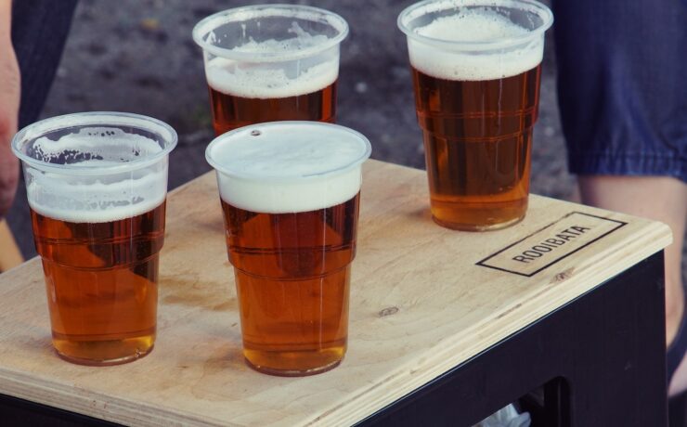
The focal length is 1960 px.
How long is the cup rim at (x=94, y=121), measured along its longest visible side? 9.8cm
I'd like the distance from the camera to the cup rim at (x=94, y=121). 118.7cm
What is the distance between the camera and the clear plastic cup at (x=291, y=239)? 109.2cm
